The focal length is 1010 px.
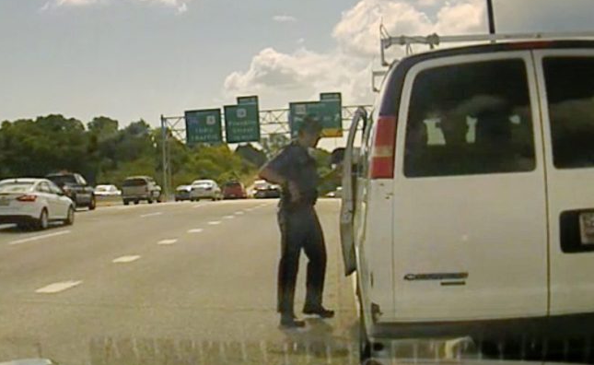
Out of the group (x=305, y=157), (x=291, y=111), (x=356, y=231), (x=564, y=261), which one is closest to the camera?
(x=564, y=261)

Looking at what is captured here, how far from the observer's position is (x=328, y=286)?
1239 cm

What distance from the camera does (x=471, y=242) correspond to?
227 inches

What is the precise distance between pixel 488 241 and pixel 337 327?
11.3 ft

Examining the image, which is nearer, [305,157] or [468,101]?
[468,101]

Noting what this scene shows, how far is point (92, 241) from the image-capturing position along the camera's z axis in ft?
69.3

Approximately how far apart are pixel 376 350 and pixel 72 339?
10.5 feet

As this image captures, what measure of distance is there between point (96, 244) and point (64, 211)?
8.83 metres

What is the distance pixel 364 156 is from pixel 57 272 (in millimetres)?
8505

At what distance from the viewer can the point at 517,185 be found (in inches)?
229

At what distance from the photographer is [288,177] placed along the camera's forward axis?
30.3ft

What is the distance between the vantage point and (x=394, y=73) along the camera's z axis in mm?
6101

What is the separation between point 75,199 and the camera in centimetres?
4269

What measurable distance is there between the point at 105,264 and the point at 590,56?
10.8 m

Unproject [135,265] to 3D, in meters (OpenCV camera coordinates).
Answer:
(-2.42, 1.25, 15.26)

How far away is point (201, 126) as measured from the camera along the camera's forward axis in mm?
59172

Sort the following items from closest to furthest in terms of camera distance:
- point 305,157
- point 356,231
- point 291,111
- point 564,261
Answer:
point 564,261, point 356,231, point 305,157, point 291,111

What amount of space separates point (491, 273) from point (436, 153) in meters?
0.76

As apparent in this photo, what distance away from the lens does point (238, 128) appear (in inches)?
2280

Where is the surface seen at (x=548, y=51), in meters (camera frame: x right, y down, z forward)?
(1.50, -0.78, 6.02)

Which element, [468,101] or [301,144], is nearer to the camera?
[468,101]

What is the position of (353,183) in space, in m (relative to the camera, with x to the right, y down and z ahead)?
(0.44, 0.01, 7.85)
